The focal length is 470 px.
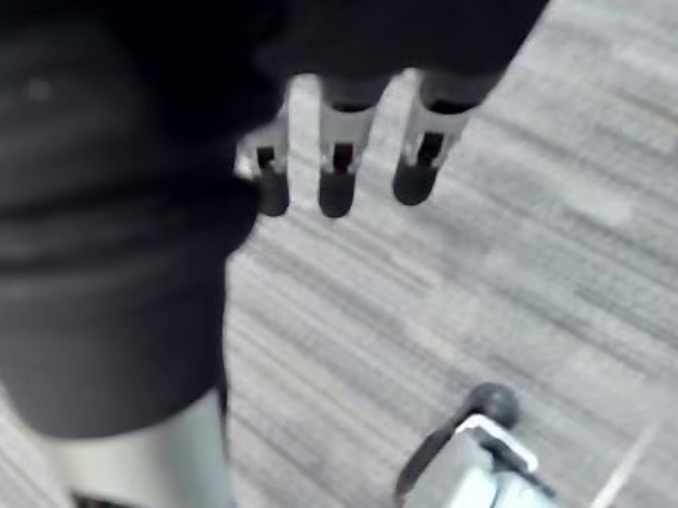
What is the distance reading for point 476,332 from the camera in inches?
22.96

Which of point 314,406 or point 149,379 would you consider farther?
point 314,406

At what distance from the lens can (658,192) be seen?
586 millimetres

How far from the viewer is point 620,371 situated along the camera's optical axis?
1.793 feet

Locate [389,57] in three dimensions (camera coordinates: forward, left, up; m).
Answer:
(0.070, -0.007, 0.029)

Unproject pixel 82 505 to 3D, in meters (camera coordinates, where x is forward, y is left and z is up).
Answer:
(0.066, 0.038, -0.037)

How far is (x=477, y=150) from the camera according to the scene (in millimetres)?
640

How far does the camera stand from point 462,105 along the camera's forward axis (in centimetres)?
13.6

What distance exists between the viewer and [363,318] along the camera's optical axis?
0.611 metres

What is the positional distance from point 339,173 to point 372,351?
1.508ft

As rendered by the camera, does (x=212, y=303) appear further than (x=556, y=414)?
No

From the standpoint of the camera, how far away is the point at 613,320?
1.837 ft

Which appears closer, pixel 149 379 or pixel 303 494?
pixel 149 379

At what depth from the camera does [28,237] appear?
0.048 metres

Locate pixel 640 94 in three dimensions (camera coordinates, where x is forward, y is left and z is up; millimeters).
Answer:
(618, -382, 201)

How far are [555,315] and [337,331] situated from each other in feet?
0.874

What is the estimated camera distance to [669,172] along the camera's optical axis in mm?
589

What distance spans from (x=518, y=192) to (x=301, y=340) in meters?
0.341

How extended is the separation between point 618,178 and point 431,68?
2.031 feet

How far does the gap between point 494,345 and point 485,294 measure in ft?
0.209

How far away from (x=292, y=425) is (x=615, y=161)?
526 mm
